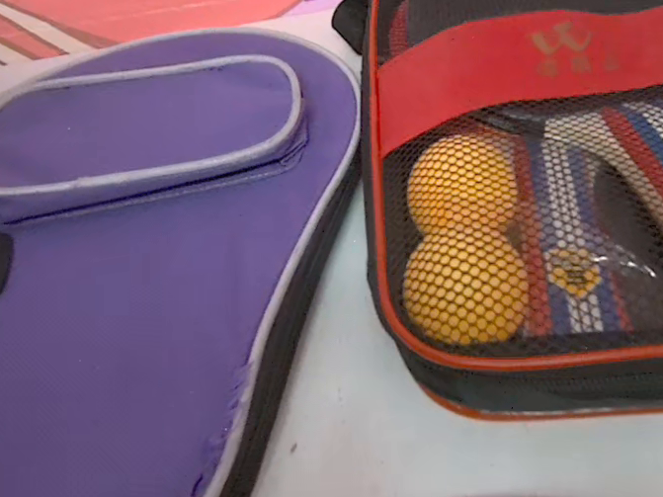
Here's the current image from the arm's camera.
(1) Looking at this photo, what's the depth of pixel [25, 164] in cm?
Solution: 30.9 cm.
(2) Compared with pixel [269, 267], is pixel [45, 130] farther from the camera? Return a boolean.
Solution: True
(3) Can you tell me whether pixel [238, 97] or pixel [391, 291] is closer to the camera?
Solution: Pixel [391, 291].
(4) So how far away from us is pixel [619, 281] in this picture in cm?
Solution: 19.6 cm.
(5) distance from camera to pixel [545, 396] in cm?
Solution: 19.4 cm.
(6) Straight-line distance, pixel [45, 130] to pixel [238, 97] in cm?
Solution: 8.8 cm.
(7) What is the Euclidean distance between pixel [545, 396] and pixel [619, 281] in cm?
Solution: 4.0 cm.
